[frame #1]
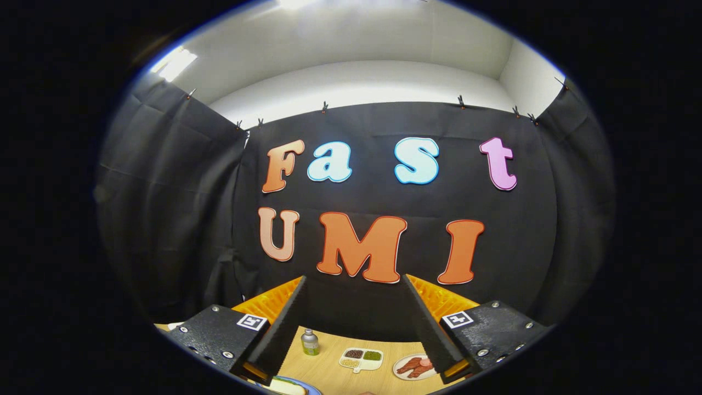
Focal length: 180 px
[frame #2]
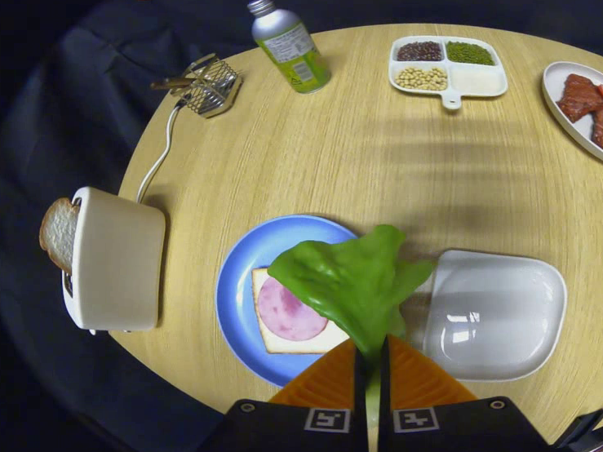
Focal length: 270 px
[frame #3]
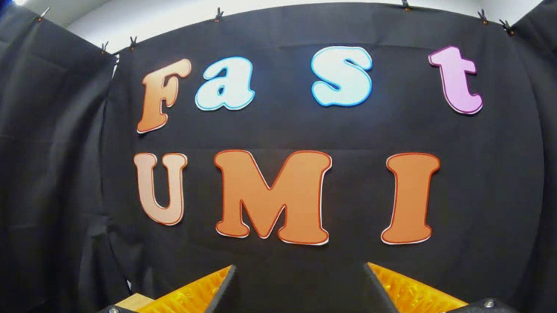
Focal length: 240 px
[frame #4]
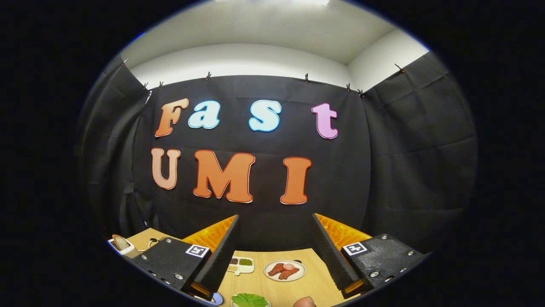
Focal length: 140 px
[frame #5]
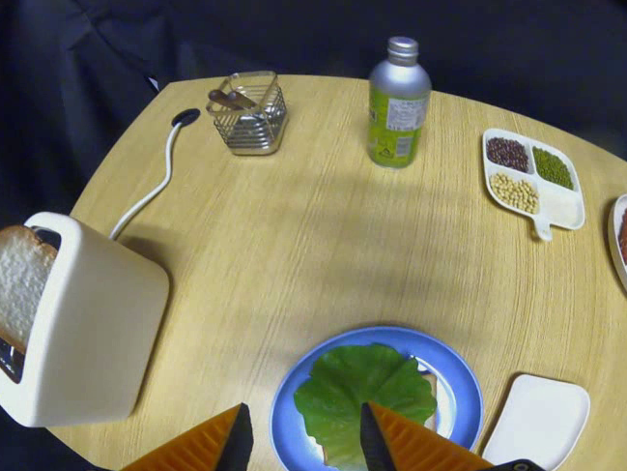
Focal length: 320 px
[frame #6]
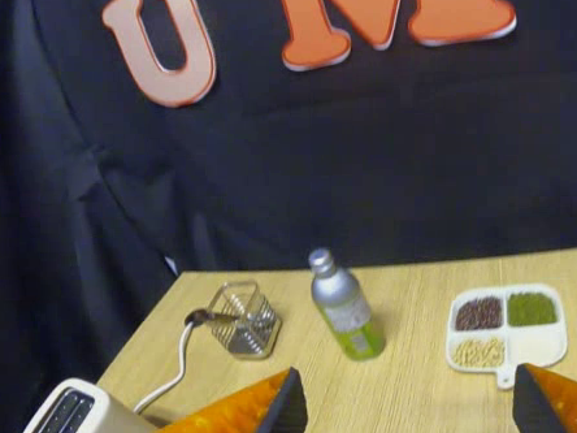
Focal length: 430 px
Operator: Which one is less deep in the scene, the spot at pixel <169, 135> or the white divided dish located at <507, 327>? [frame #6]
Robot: white divided dish located at <507, 327>
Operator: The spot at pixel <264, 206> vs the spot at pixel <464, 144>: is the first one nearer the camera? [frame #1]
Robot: no
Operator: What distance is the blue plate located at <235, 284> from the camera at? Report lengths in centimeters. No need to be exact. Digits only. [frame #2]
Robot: 30
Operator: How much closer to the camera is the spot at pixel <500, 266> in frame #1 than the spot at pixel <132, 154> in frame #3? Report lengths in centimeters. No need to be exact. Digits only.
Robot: 45
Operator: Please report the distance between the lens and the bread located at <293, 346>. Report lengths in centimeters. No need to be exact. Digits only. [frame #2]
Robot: 25
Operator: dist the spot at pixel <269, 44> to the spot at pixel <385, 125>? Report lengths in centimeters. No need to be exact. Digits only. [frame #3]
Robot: 53
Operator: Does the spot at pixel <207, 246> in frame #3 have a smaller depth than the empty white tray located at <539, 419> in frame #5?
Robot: no
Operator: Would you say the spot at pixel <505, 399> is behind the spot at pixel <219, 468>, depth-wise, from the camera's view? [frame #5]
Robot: yes
